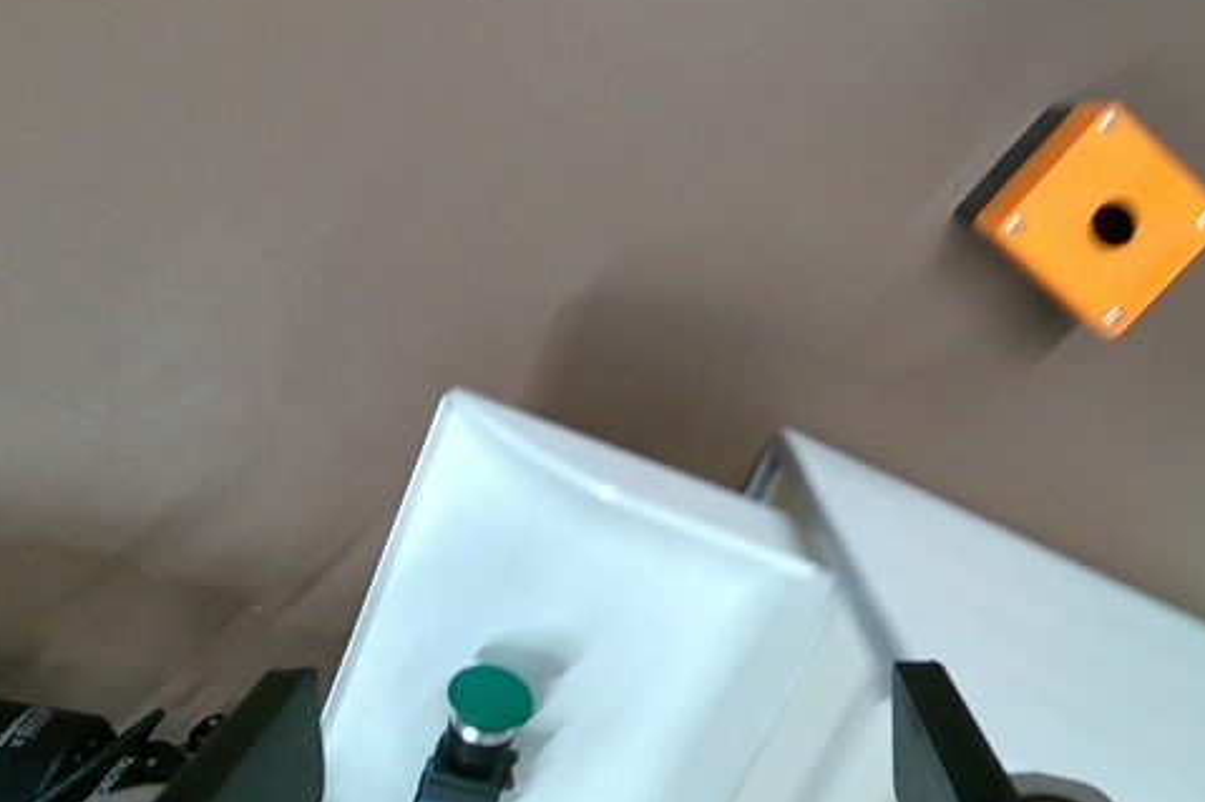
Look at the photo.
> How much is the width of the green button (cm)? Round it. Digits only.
4
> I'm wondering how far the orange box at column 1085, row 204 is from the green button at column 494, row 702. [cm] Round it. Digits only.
33
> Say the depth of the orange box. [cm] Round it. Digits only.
42
